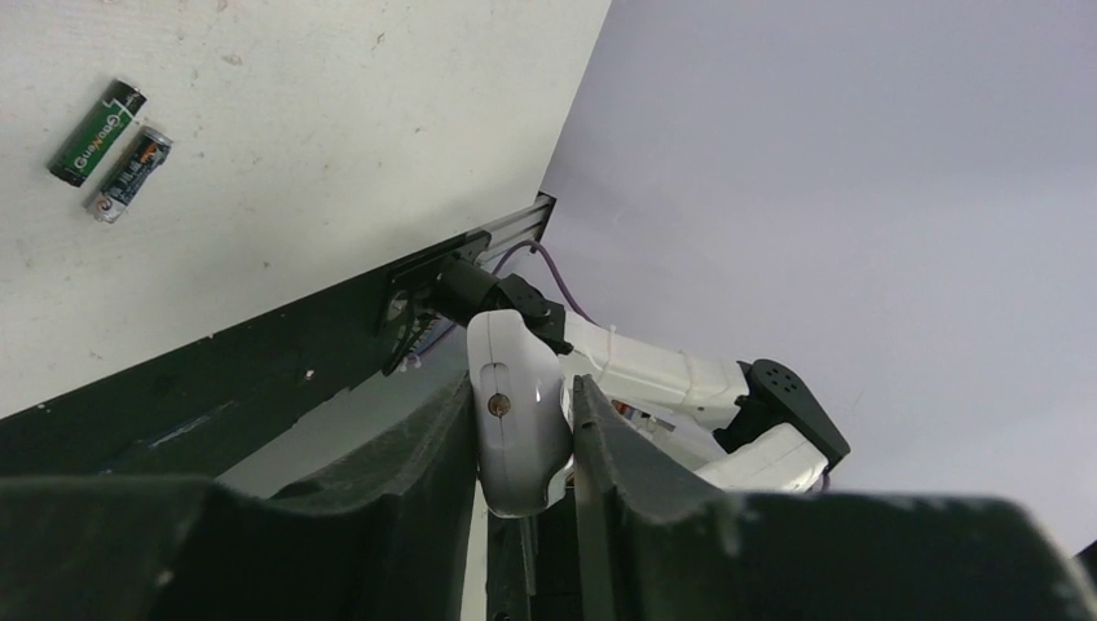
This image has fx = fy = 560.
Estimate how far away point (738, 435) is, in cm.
56.3
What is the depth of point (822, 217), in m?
0.72
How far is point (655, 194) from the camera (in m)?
0.78
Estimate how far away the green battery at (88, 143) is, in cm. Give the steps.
Real size ≈ 4.2 cm
Opposite edges: (61, 178), (132, 88)
Apparent size = sqrt((132 - 61)^2 + (178 - 88)^2) = 115 px
Distance from the camera = focal length * real size / apparent size = 560 * 4.2 / 115 = 20.5 cm
